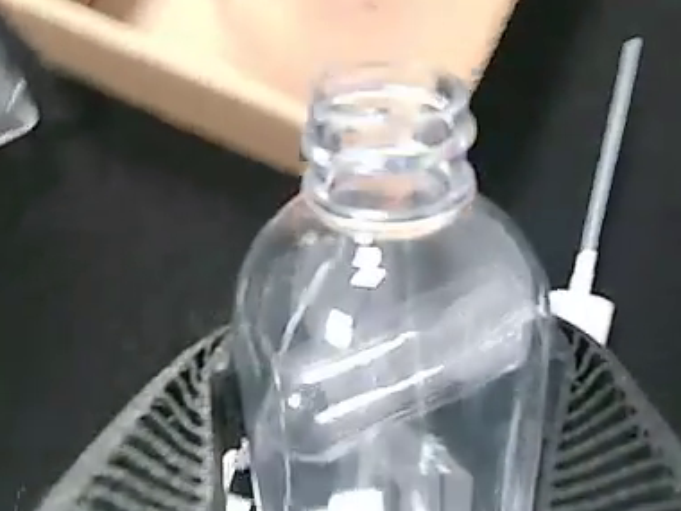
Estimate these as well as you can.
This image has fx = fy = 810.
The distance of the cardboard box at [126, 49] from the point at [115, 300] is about 4 inches.
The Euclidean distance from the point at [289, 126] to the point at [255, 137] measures 1 inch.
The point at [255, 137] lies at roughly 11 inches from the camera.
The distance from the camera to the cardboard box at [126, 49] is 11 inches.
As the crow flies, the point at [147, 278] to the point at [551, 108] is 7 inches.
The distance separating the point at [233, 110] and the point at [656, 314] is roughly 7 inches.
